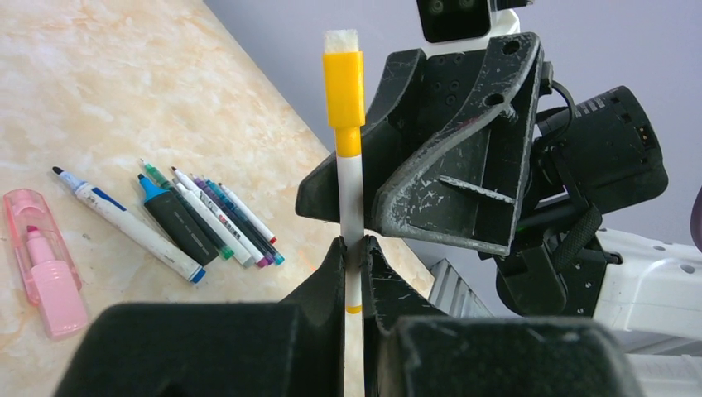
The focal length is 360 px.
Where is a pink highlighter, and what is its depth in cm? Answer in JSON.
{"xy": [47, 269], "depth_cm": 22.9}
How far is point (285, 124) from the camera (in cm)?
54.6
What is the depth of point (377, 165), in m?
0.163
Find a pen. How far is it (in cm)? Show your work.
Position in the image: (91, 196)
Edge pixels: (53, 167), (201, 278)
Size in pixels = √((201 - 53)² + (278 - 167)²) = 185 px
Actual size ≈ 14.1 cm
Distance = focal length · actual size / size in pixels = 360 · 14.1 / 185 = 27.4 cm
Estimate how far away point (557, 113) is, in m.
0.230
